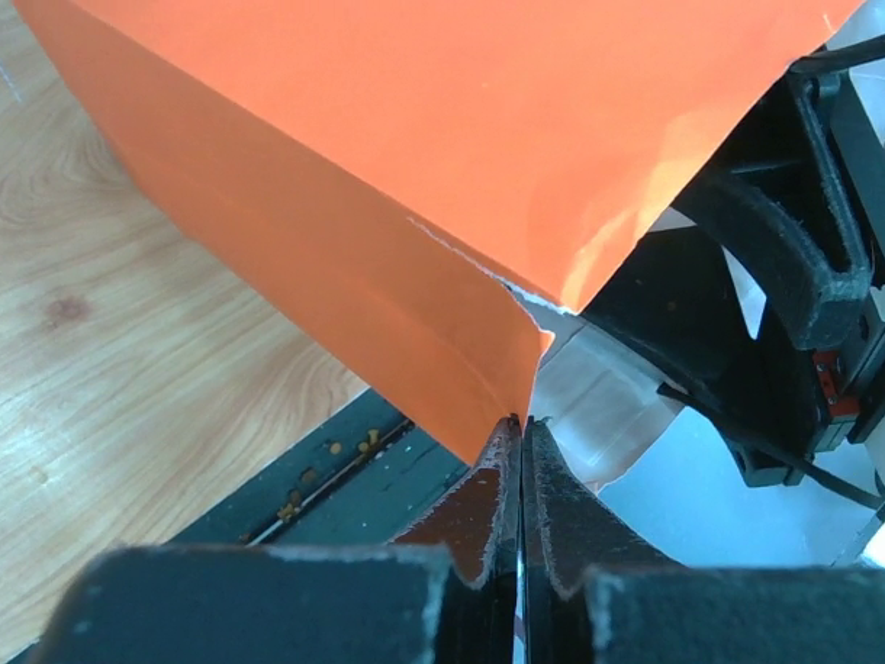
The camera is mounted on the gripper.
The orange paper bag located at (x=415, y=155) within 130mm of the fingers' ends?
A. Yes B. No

A.

